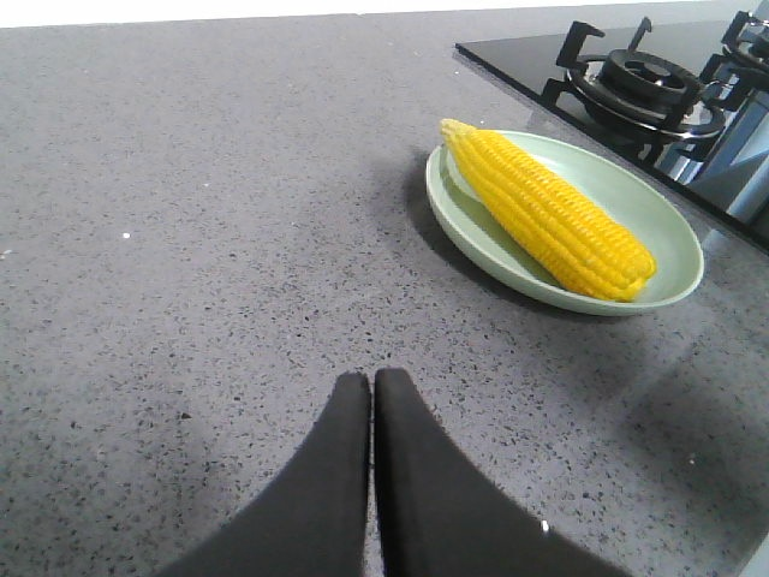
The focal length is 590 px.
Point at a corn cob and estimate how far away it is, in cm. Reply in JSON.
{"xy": [585, 249], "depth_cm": 35.1}
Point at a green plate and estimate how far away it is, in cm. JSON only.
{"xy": [623, 195], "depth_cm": 46.9}
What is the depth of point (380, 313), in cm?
32.9
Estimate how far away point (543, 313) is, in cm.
35.6
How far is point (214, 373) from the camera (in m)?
0.283
